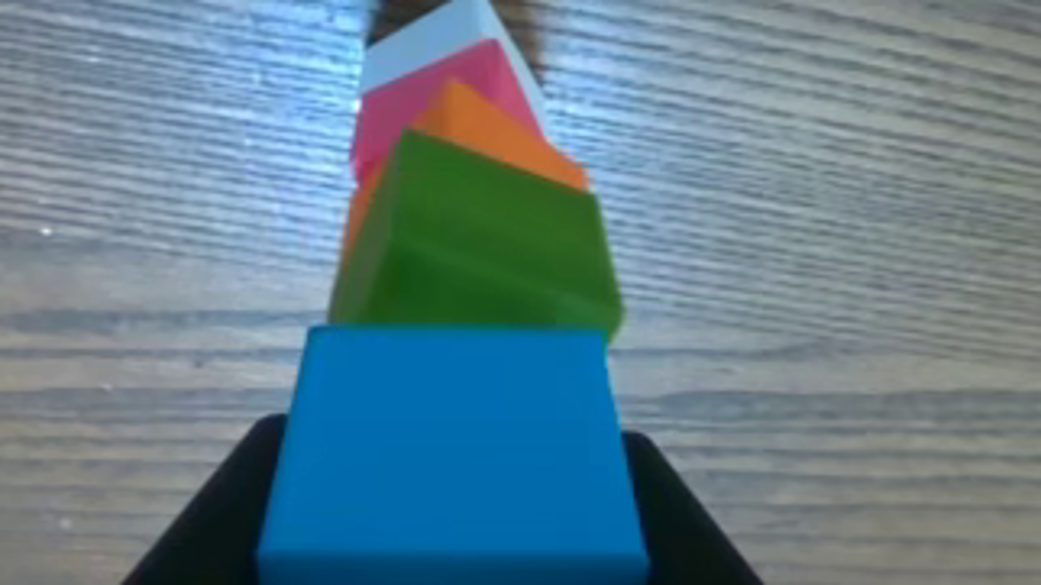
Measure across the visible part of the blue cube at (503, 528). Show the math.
Physical span: about 2.7 cm
Opposite edges: (266, 528), (638, 528)
Apparent span = 638 - 266 = 372 px
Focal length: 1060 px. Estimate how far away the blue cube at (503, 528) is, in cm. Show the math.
Depth = focal length * physical span / apparent span = 1060 * 2.7 / 372 = 7.7 cm
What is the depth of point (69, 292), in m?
0.230
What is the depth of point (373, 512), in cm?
7.9
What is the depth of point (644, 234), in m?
0.224
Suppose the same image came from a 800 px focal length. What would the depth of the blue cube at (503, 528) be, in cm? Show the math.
Depth = focal length * physical span / apparent span = 800 * 2.7 / 372 = 5.8 cm
